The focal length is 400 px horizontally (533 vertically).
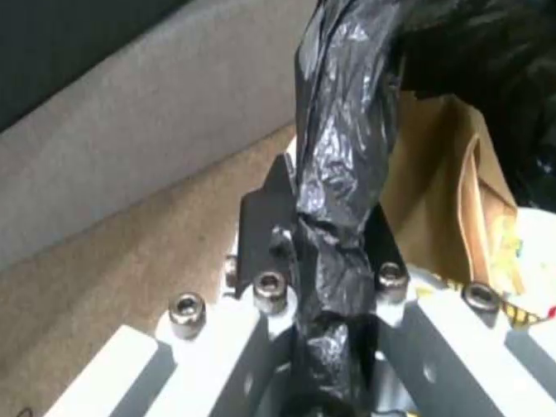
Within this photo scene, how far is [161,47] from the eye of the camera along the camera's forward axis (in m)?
0.319

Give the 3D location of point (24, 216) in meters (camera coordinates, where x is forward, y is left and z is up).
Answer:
(0.326, 0.214, -0.005)

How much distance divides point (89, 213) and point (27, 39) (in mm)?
148

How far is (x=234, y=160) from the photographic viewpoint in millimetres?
429

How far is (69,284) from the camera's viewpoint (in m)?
0.354

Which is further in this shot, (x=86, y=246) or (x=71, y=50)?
(x=86, y=246)

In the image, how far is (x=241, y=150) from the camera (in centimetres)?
43.6

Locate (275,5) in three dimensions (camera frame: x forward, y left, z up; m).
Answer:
(0.365, 0.003, 0.139)

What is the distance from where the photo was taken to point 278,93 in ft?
1.400

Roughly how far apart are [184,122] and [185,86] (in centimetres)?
2.9

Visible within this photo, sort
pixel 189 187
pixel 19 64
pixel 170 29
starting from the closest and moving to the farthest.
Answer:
pixel 19 64 → pixel 170 29 → pixel 189 187

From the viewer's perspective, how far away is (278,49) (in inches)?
15.53

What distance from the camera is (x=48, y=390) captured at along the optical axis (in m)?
0.319

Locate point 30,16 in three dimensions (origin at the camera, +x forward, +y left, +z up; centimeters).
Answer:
(24.0, 15.7, 9.1)

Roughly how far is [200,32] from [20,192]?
177mm

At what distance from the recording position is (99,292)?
0.353 m

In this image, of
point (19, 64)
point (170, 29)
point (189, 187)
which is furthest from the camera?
point (189, 187)

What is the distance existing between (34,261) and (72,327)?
0.210 ft

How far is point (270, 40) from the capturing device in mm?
383

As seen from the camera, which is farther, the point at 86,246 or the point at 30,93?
the point at 86,246

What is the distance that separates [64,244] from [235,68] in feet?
0.665

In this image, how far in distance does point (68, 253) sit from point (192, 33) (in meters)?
0.191

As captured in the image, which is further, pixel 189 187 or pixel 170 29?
pixel 189 187
